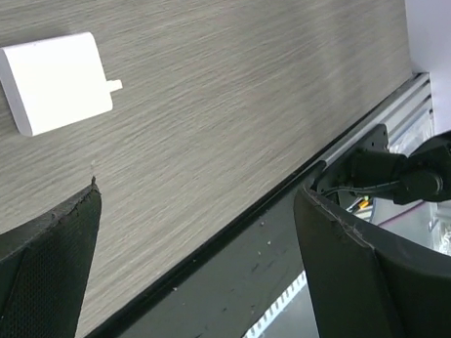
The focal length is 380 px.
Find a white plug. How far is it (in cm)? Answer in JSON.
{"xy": [53, 78], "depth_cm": 23.0}
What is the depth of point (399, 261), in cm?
7.6
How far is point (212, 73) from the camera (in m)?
0.36
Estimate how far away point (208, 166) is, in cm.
36.2
